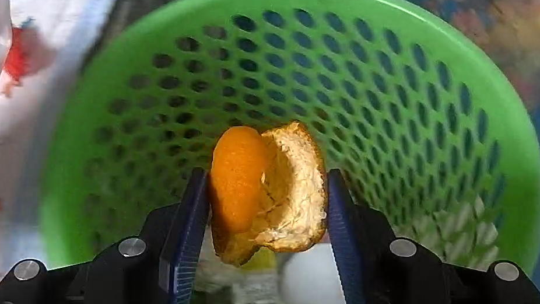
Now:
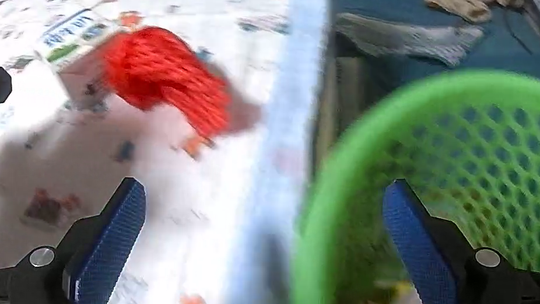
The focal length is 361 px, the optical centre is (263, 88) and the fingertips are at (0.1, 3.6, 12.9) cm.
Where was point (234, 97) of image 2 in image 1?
[40, 46]
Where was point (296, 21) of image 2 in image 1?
out of view
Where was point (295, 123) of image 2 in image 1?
[78, 54]
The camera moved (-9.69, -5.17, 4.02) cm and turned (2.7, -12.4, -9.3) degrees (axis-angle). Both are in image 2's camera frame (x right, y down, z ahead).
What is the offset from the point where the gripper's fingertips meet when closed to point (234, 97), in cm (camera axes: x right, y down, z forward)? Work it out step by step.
In image 1: (40, 46)
Lens distortion: too large to triangulate
Depth by eye ~ 25.0 cm
Right of the camera = (x - centre x) * depth / focal length = (234 - 263) * 25.0 / 361 = -2.0 cm
Down from the camera = (y - centre y) * depth / focal length = (97 - 88) * 25.0 / 361 = 0.6 cm
From the fingertips = (right, down, depth) - fingertips = (-2.0, 0.6, 25.0) - (0.1, 3.6, 12.9) = (-2.1, -3.0, 12.1) cm
Is that point where the fingertips would close? no
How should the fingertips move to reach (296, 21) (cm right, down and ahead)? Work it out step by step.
In image 1: out of view, so can't triangulate
Depth by eye ~ 30.8 cm
Right of the camera = (x - centre x) * depth / focal length = (296 - 263) * 30.8 / 361 = 2.8 cm
Down from the camera = (y - centre y) * depth / focal length = (21 - 88) * 30.8 / 361 = -5.7 cm
From the fingertips = (right, down, depth) - fingertips = (2.8, -5.7, 30.8) - (0.1, 3.6, 12.9) = (2.7, -9.3, 17.9) cm
Is that point where the fingertips would close? no
